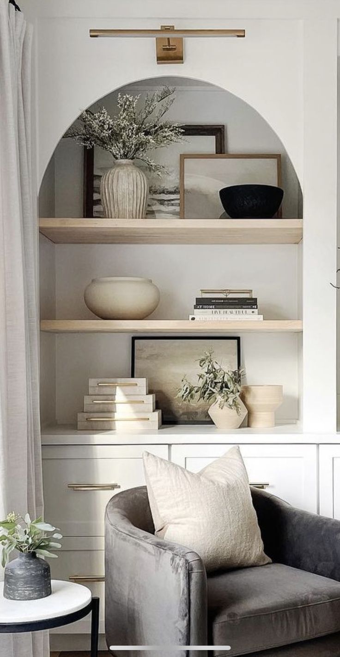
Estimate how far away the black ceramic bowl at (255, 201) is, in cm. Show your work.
Endpoints: (219, 198), (283, 198)
Actual span ~ 27.4 cm
Span in pixels = 283 - 219 = 64 px
Focal length ~ 770 px
Distance from the camera = focal length * actual span / span in pixels = 770 * 27.4 / 64 = 329.7 cm
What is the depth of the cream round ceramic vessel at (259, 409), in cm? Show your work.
Endpoints: (262, 385), (262, 428)
Actual span ~ 18.8 cm
Span in pixels = 428 - 385 = 43 px
Distance from the camera = focal length * actual span / span in pixels = 770 * 18.8 / 43 = 336.7 cm
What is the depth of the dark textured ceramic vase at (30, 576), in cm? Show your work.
Endpoints: (3, 576), (50, 576)
Actual span ~ 13.3 cm
Span in pixels = 50 - 3 = 47 px
Distance from the camera = focal length * actual span / span in pixels = 770 * 13.3 / 47 = 217.9 cm
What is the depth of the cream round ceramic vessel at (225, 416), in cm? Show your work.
Endpoints: (208, 414), (247, 414)
Actual span ~ 16.8 cm
Span in pixels = 247 - 208 = 39 px
Distance from the camera = focal length * actual span / span in pixels = 770 * 16.8 / 39 = 331.7 cm
